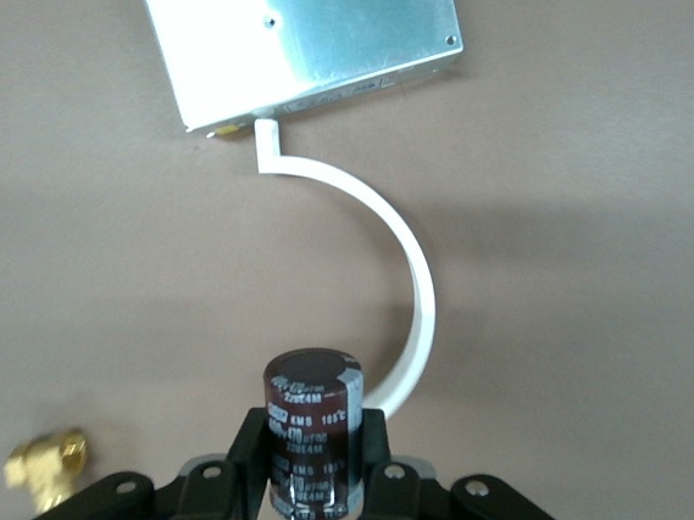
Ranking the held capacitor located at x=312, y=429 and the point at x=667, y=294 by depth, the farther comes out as the point at x=667, y=294.
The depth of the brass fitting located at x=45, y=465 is 26.5 centimeters.
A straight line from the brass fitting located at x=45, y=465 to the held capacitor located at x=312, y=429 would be 22.5 centimeters long.
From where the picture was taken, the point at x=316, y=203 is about 26.0 centimeters away.
